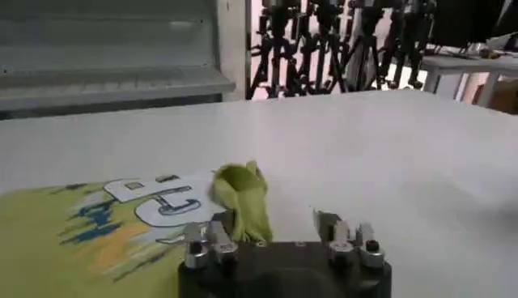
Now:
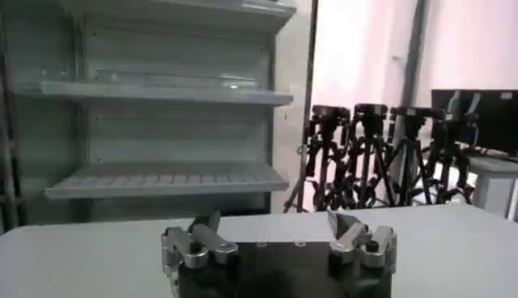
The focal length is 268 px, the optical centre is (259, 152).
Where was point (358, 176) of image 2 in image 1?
[313, 78]
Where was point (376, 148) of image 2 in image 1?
[332, 48]
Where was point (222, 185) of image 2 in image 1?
[162, 90]
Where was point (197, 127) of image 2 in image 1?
[127, 27]
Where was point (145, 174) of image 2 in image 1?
[69, 84]
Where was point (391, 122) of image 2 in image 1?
[349, 18]
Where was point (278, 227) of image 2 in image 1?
[208, 114]
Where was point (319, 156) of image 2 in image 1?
[270, 57]
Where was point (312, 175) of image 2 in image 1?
[265, 80]
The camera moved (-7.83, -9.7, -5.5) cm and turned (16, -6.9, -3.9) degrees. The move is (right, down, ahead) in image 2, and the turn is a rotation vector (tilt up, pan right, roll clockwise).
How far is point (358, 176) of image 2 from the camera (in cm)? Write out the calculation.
Match in image 1: (313, 78)
Lens distortion: small
With the camera's turn undone = (313, 78) rotated by (-16, 6.9, 3.9) degrees = (348, 158)
Parallax in y = 158 − 176 = -18 px
Pixels from centre = 158 − 152 = 6 px
Depth = (focal length × move down − pixels from centre × move ahead) / parallax = (268 × (-9.7) − 6 × (-5.5)) / (-18) = (-2599.6 − (-33)) / (-18) = -2566.6 / (-18) = 142.6 cm
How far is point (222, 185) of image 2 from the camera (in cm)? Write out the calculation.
Match in image 1: (162, 90)
Lens distortion: small
With the camera's turn undone = (162, 90) rotated by (-16, 6.9, 3.9) degrees = (201, 162)
Parallax in y = 162 − 185 = -23 px
Pixels from centre = 162 − 152 = 10 px
Depth = (focal length × move down − pixels from centre × move ahead) / parallax = (268 × (-9.7) − 10 × (-5.5)) / (-23) = (-2599.6 − (-55)) / (-23) = -2544.6 / (-23) = 110.6 cm
